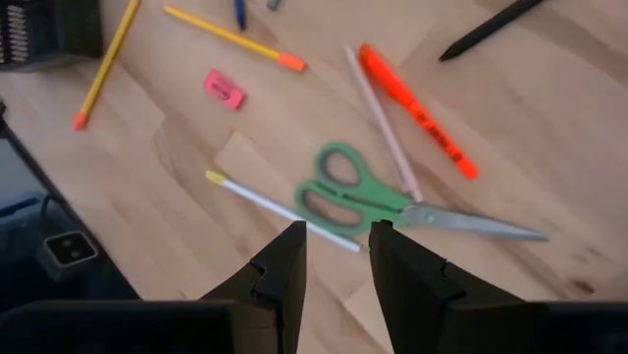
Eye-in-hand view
> Counting pixel columns from the left edge, does the green-handled scissors sit in a higher-numbered column than the pink eraser?
Yes
> If the arm adds an item to the left end of the row formed by the green-handled scissors and the pink eraser, which one does it go next to, the pink eraser or the green-handled scissors?
The pink eraser
